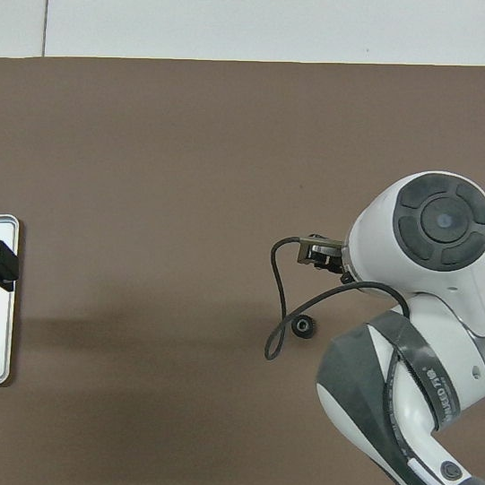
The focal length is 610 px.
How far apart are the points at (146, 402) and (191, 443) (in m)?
0.08
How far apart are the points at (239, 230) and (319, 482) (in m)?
0.38
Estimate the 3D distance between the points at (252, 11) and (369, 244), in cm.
63.5
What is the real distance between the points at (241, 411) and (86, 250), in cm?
32.3
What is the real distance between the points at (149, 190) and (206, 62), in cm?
21.7
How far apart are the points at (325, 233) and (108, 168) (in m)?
0.33
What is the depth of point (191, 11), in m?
0.94
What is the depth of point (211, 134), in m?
0.92
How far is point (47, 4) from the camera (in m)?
0.94
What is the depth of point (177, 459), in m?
0.85
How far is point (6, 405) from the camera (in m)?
0.85
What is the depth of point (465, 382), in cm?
45.2
